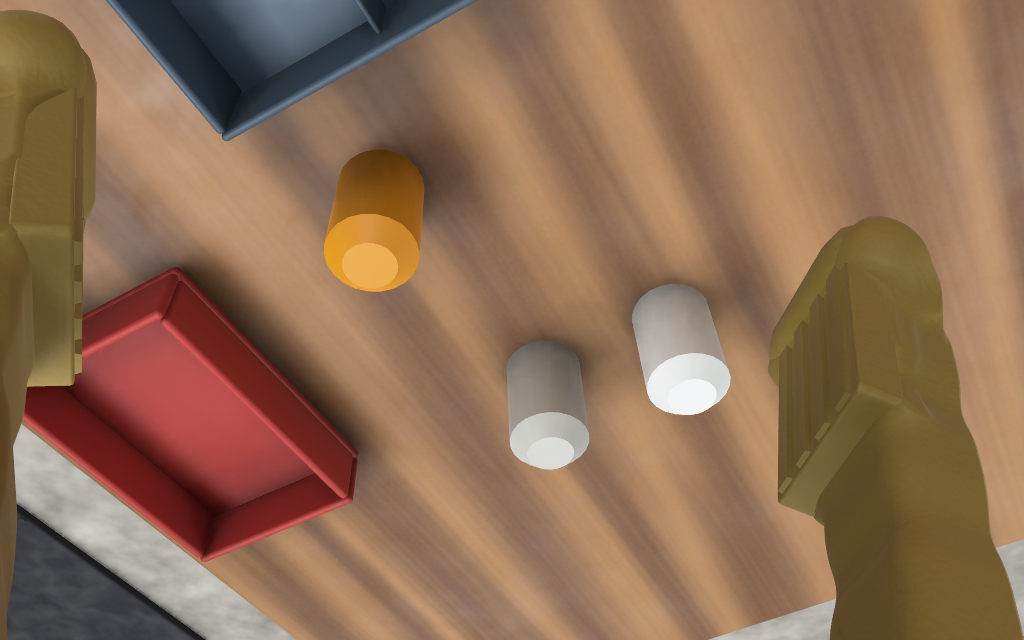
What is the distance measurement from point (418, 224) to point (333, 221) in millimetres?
29

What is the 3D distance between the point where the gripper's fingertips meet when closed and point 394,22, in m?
0.173

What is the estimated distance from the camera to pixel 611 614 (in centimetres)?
52.8

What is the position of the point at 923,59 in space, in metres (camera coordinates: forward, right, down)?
(0.325, 0.142, -0.090)

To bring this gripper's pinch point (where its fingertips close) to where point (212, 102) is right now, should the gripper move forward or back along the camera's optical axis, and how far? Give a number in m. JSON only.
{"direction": "forward", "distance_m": 0.161}

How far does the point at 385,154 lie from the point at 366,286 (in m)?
0.053

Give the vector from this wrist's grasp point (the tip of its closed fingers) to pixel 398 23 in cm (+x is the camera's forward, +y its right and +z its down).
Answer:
(15.1, -2.9, -7.4)

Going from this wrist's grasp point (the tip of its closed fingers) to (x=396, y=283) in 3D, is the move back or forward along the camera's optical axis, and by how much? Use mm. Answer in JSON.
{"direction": "forward", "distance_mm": 186}

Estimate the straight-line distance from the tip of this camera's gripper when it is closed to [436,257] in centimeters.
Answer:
23.8

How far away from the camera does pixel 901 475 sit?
0.101m

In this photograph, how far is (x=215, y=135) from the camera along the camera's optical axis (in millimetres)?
335

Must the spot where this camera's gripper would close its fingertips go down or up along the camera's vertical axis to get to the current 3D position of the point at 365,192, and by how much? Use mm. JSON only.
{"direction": "up", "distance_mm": 27}

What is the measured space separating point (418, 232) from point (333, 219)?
29mm

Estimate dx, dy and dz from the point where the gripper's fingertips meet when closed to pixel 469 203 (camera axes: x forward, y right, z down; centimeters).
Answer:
(22.1, -1.0, -2.8)

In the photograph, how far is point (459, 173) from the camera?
1.140ft

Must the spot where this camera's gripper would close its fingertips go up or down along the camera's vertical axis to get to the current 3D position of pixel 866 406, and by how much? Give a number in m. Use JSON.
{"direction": "down", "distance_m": 0.026}

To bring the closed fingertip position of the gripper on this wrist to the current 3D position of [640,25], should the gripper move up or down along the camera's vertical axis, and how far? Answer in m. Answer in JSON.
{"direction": "up", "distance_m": 0.082}

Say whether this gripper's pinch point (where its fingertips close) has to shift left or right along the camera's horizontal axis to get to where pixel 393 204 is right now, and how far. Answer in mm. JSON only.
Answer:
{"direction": "left", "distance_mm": 34}

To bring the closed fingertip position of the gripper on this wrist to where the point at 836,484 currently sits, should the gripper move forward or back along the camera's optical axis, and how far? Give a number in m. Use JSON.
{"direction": "back", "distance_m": 0.021}

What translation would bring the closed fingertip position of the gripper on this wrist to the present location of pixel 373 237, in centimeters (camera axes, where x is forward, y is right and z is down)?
(17.1, -3.9, -1.1)
